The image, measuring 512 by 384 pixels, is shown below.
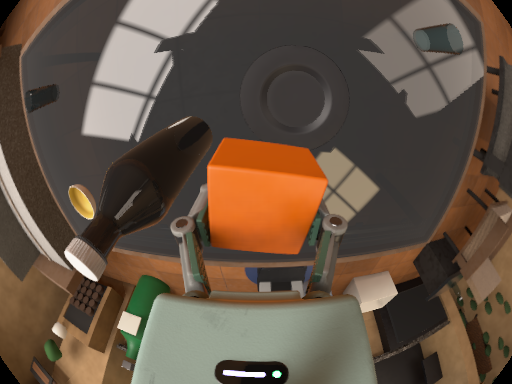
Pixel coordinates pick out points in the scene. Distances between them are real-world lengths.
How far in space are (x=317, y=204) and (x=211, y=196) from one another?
0.056m

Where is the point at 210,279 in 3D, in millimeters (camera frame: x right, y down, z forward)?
(-420, 808, 1525)

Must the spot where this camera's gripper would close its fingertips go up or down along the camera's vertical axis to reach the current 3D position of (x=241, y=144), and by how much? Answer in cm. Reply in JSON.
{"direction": "up", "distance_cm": 3.8}

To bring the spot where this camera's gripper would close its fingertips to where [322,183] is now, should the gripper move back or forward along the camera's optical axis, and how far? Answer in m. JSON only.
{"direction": "back", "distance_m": 0.050}

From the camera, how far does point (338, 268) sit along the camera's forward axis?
1.396 metres

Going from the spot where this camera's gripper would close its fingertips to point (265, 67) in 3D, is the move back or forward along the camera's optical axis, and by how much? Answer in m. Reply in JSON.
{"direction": "forward", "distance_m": 0.133}

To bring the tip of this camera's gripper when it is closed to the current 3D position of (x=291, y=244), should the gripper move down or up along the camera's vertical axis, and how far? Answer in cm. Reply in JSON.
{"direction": "down", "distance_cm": 2.5}

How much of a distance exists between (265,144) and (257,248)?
0.220 ft

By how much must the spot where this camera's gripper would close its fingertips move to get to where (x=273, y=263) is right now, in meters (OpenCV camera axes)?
(0.058, 0.237, 0.458)

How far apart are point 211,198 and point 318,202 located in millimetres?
56

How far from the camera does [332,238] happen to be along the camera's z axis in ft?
0.288

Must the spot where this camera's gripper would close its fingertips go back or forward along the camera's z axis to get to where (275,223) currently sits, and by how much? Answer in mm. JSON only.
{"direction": "back", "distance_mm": 35}

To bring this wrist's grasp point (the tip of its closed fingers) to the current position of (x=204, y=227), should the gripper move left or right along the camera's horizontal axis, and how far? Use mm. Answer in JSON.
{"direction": "left", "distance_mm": 34}

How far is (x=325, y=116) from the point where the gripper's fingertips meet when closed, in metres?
0.270

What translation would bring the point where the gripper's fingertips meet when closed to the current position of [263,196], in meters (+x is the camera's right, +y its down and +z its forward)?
(0.001, -0.006, -0.045)

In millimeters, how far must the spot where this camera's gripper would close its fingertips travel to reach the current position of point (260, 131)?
236

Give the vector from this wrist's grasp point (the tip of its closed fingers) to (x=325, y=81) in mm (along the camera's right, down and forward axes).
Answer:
(125, -211, 141)

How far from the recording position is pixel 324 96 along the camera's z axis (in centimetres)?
29.9

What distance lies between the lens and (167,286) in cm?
167.4

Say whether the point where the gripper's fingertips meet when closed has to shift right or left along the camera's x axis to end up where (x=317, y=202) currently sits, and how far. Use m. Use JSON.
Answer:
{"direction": "right", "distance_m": 0.030}
